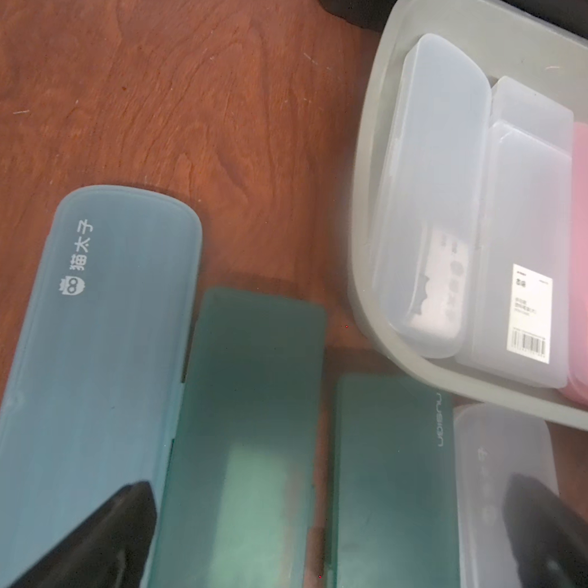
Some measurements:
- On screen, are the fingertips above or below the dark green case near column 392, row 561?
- The fingertips appear above the dark green case near column 392, row 561 in the photo.
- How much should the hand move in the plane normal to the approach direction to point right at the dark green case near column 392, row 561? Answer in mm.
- To center the dark green case near column 392, row 561 on the tool axis, the gripper moves 30 mm right and 116 mm down.
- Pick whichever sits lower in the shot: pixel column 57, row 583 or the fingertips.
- Pixel column 57, row 583 is lower in the shot.
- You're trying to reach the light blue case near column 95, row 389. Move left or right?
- The light blue case near column 95, row 389? left.
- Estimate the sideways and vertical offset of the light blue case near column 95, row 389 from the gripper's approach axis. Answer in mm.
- Move the gripper 115 mm left and 39 mm down.
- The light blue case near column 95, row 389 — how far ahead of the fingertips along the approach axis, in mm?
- Approx. 79 mm.
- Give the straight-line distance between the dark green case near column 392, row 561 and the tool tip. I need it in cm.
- Looks like 12.9 cm.
